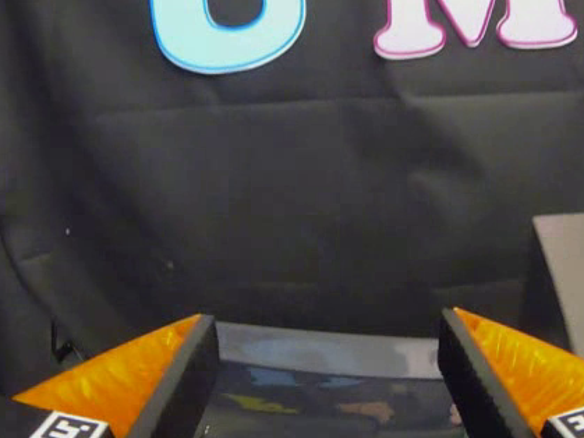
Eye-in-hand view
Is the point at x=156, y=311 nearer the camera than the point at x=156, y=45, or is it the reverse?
The point at x=156, y=45.
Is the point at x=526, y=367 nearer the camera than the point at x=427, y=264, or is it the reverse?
The point at x=526, y=367.
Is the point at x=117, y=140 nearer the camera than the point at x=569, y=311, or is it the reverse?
The point at x=569, y=311.
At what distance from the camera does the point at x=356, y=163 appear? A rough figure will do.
755 millimetres.
